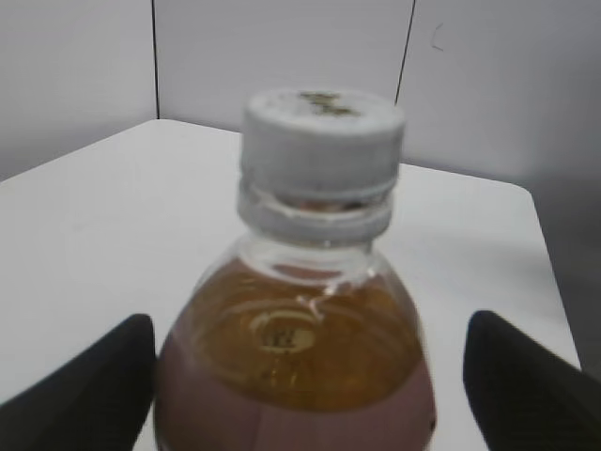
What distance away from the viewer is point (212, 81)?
2.380 ft

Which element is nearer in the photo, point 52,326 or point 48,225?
point 52,326

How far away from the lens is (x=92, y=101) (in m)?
0.661

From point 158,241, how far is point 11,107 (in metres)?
0.290

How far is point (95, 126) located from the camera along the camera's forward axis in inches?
26.62

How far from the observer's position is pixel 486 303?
1.267 ft

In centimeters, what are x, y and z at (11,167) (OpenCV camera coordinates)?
(-35.6, -5.2, 57.6)

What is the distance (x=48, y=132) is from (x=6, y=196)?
159mm

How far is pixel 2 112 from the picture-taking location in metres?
0.548

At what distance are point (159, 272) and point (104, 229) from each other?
0.306 ft

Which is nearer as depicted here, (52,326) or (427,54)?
(52,326)

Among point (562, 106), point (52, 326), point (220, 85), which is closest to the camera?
point (52, 326)

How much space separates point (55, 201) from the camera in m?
0.481

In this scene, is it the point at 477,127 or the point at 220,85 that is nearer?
the point at 477,127

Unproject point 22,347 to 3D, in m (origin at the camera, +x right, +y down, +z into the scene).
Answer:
(-0.181, 0.089, 0.304)

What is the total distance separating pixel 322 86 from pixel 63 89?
0.350 metres

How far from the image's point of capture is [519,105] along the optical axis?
0.604 metres

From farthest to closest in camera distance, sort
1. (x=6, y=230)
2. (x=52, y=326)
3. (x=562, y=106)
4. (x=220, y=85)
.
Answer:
(x=220, y=85), (x=562, y=106), (x=6, y=230), (x=52, y=326)

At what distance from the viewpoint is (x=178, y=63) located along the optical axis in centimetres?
73.2

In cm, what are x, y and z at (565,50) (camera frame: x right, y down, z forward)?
(32.1, -19.3, 56.4)

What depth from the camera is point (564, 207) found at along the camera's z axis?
0.632 metres

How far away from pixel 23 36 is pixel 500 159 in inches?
24.41

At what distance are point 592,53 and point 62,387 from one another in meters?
0.652
